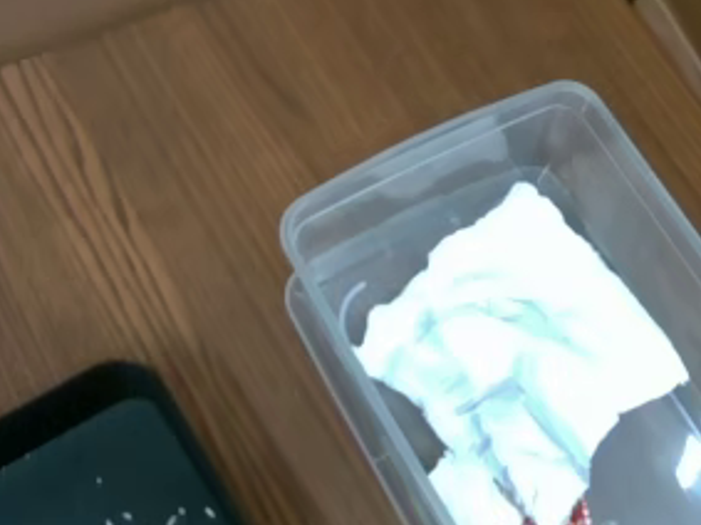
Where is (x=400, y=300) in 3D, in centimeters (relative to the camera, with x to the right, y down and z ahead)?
(3.0, 2.2, 46.0)

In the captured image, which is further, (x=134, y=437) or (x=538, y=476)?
(x=134, y=437)

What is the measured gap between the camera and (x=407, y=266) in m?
0.479

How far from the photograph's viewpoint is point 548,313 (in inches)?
17.51

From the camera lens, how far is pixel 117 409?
445 millimetres

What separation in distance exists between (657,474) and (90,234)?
352mm

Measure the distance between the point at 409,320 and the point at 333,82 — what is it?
0.171 m

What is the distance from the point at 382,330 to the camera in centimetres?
45.3

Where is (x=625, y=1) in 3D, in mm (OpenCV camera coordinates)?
(199, -190, 572)

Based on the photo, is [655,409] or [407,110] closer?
[655,409]

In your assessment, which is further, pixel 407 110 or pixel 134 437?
pixel 407 110

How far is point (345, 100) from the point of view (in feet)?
1.730

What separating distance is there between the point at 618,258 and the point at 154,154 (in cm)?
28.0

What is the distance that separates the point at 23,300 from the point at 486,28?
334 mm

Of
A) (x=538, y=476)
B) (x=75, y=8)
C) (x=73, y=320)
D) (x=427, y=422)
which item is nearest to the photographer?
(x=538, y=476)

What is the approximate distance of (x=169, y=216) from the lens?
0.492 m

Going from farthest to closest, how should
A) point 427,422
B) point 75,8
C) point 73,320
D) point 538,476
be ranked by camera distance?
point 75,8, point 73,320, point 427,422, point 538,476

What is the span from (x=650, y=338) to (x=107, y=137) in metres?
0.337

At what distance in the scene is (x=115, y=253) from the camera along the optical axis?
48.3 centimetres

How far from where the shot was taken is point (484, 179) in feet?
1.576

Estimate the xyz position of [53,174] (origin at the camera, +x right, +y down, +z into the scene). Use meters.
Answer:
(-0.165, -0.048, 0.500)

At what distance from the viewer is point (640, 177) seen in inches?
16.62

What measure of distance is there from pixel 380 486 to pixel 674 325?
0.624 feet
